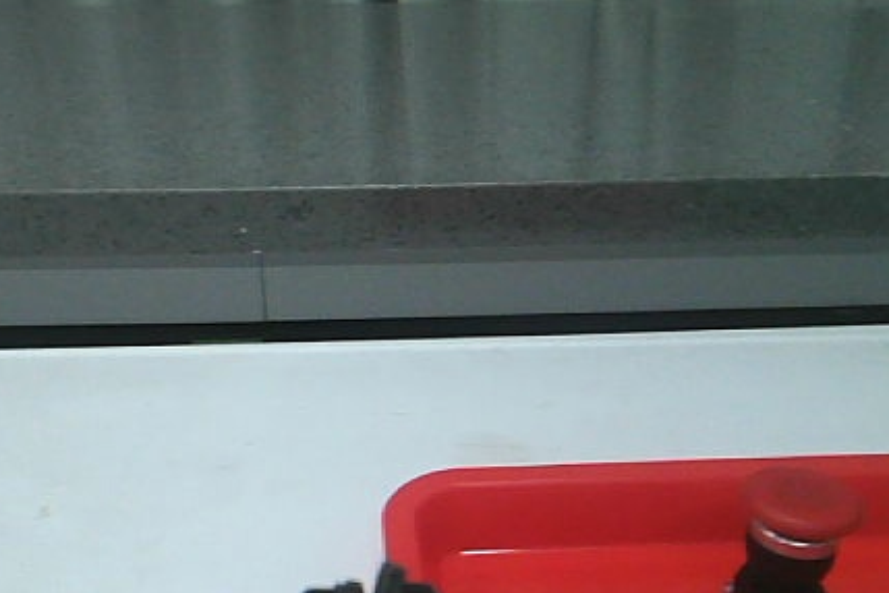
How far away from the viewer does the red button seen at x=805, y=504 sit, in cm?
34.3 centimetres
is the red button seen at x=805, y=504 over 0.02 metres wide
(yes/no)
Yes
